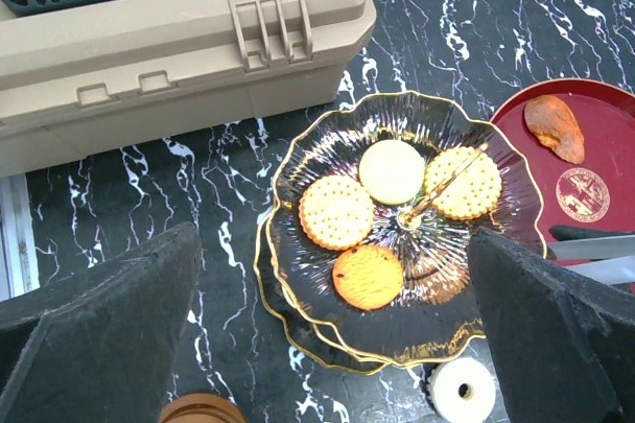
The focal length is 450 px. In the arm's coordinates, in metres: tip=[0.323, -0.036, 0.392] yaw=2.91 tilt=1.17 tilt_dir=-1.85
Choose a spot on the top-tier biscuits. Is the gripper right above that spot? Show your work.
Top-tier biscuits: at (335, 213)
Spot straight below the gripper: (312, 268)
Gap right in the image ≈ 0.015 m
Gap up in the image ≈ 0.034 m
Image right, in the arm's axes = (cos(yaw), sin(yaw)) = (cos(2.91), sin(2.91)) = (-0.973, 0.230)
Image up, in the arm's axes = (-sin(yaw), cos(yaw)) = (-0.230, -0.973)
Move = gap right * image right + gap up * image up = 0.015 * (-0.973, 0.230) + 0.034 * (-0.230, -0.973) = (-0.022, -0.030) m
Target = tip + move = (0.323, -0.036) + (-0.022, -0.030) = (0.301, -0.066) m
Length of the move = sqrt((-0.022)^2 + (-0.030)^2) = 0.037 m
Lined up (within 0.02 m)? 0.037 >= 0.02, so no
